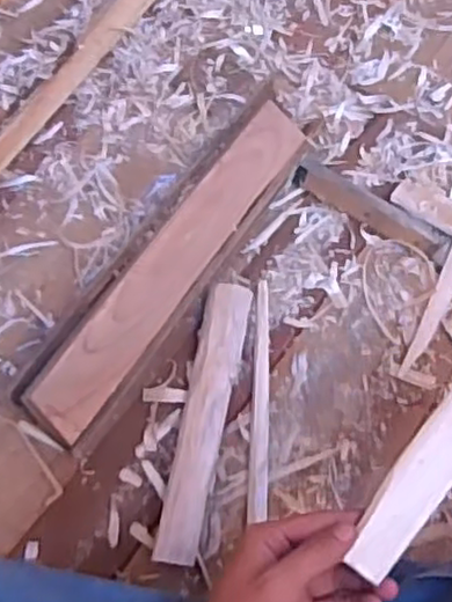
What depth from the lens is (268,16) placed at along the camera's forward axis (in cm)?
94.8

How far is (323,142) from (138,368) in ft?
1.078

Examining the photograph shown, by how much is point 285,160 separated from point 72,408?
0.325 m

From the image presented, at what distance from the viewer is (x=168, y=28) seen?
3.113ft

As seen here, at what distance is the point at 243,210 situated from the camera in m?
0.788

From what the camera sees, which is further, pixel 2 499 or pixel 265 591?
pixel 2 499

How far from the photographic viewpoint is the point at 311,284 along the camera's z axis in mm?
784

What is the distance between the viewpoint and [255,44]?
924mm

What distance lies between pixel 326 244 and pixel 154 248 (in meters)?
0.181

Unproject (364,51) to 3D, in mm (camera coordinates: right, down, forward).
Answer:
(172, -312, 905)

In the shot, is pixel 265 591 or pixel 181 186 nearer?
pixel 265 591

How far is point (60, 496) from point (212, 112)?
437mm

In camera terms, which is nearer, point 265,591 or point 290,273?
point 265,591

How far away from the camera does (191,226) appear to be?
0.766 meters

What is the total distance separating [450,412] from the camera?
487 millimetres

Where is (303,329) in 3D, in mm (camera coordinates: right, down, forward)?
(78, 26, 764)

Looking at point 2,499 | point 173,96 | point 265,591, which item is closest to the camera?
point 265,591

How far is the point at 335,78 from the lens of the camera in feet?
2.916

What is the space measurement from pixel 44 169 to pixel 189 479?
0.394 m

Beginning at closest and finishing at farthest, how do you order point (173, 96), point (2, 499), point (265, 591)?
point (265, 591)
point (2, 499)
point (173, 96)

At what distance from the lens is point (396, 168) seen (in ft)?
2.706

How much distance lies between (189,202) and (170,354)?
151mm

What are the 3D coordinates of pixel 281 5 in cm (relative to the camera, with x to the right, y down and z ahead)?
(7.1, -38.9, 95.3)
